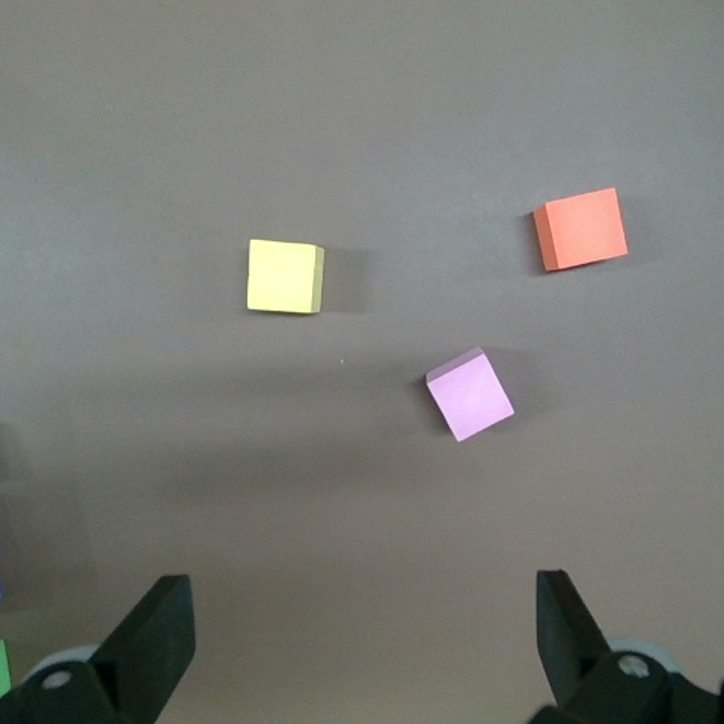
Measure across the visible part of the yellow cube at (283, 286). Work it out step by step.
Physical span: about 6.3 cm
Edge pixels: (282, 312), (287, 241)
Apparent span = sqrt((287 - 282)^2 + (312 - 241)^2) = 71 px
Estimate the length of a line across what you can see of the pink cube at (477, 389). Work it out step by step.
Physical span: about 5.9 cm
Edge pixels: (441, 409), (498, 378)
Apparent span = sqrt((498 - 441)^2 + (409 - 378)^2) = 65 px
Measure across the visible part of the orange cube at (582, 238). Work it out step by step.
Physical span: about 5.9 cm
Edge pixels: (573, 196), (587, 262)
Apparent span = sqrt((587 - 573)^2 + (262 - 196)^2) = 67 px
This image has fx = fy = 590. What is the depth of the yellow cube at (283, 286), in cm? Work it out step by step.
Distance = focal length * physical span / apparent span = 590 * 6.3 / 71 = 52.4 cm
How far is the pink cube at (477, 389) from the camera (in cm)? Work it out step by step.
Distance = focal length * physical span / apparent span = 590 * 5.9 / 65 = 53.6 cm
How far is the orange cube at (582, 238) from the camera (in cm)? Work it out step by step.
Distance = focal length * physical span / apparent span = 590 * 5.9 / 67 = 52.0 cm
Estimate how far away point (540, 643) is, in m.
0.146
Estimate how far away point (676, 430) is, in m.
0.587
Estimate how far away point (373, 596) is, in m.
0.624
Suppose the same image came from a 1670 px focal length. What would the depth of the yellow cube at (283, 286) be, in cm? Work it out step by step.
Distance = focal length * physical span / apparent span = 1670 * 6.3 / 71 = 148.2 cm
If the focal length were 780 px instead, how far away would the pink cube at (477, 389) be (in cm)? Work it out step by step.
Distance = focal length * physical span / apparent span = 780 * 5.9 / 65 = 70.8 cm
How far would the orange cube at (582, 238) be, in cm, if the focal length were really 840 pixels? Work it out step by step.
Distance = focal length * physical span / apparent span = 840 * 5.9 / 67 = 74.0 cm
